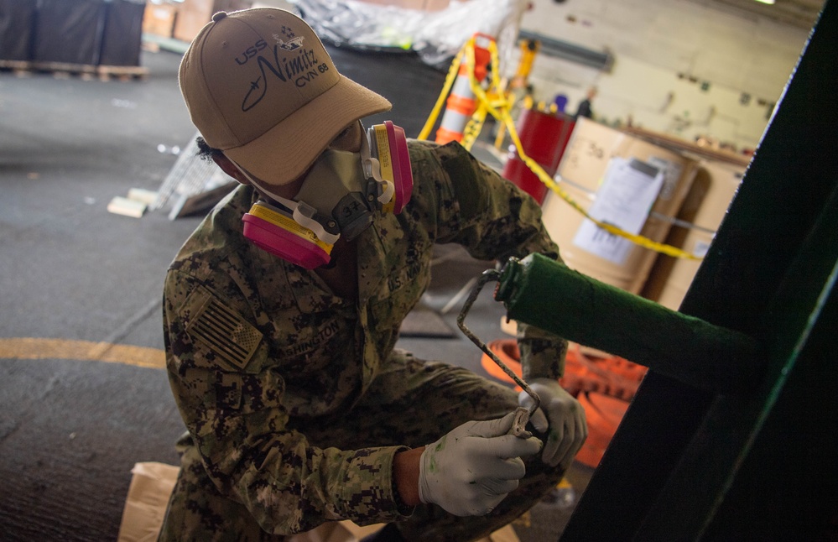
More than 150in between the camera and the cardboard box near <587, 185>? No.
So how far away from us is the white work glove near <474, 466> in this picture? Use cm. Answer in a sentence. In camera coordinates, the white work glove near <474, 466> has a depth of 76.9cm.
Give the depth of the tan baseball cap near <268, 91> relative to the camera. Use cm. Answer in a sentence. Along the camera's viewing axis, the tan baseball cap near <268, 91> is 87.7cm out.
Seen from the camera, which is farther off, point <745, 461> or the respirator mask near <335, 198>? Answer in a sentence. Checking point <745, 461> against the respirator mask near <335, 198>, the farther from the camera turns out to be the respirator mask near <335, 198>.
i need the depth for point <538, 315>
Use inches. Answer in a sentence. From the lens, point <538, 315> is about 23.4in away.
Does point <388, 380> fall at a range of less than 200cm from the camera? Yes.
